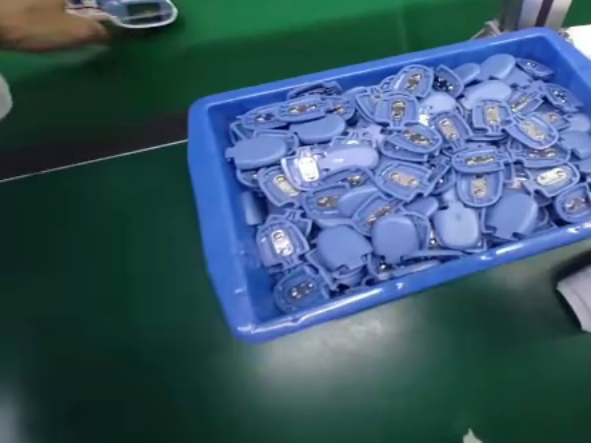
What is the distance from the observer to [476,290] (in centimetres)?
36.6

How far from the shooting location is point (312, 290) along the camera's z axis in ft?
0.778

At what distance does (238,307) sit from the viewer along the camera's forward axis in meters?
0.227

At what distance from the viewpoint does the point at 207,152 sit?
255mm

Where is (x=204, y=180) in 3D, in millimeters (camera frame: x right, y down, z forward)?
(-44, -30, 248)

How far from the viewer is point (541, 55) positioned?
0.769ft

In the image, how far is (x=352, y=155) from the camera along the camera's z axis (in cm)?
23.9

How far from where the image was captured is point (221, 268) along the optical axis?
0.234 meters

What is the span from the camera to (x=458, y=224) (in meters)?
0.214

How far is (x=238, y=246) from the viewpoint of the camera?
237 mm
